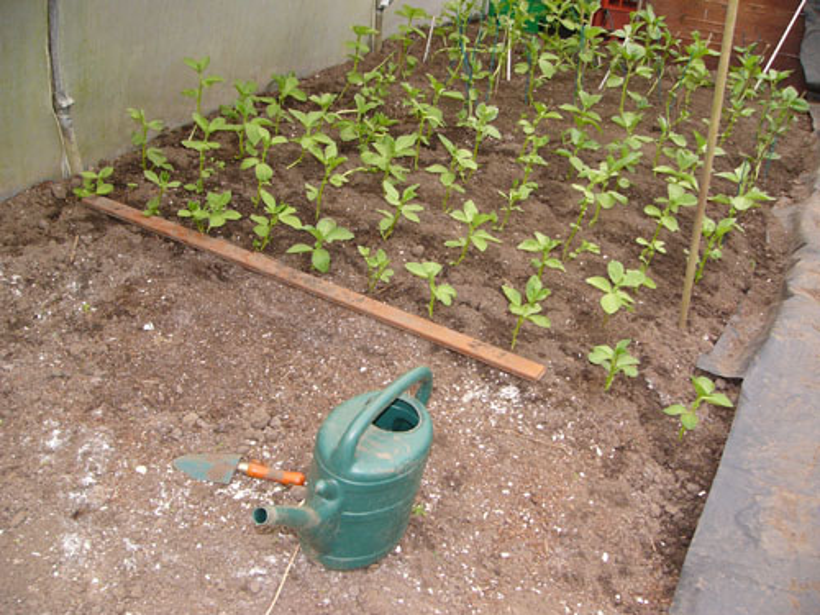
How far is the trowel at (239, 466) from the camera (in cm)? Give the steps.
Edge pixels: (175, 467), (301, 472)
True span ≈ 25.6 cm
Apparent span = √((301 - 175)² + (472 - 467)²) = 126 px
Focal length ≈ 850 px
Depth = focal length × true span / apparent span = 850 × 25.6 / 126 = 172.7 cm
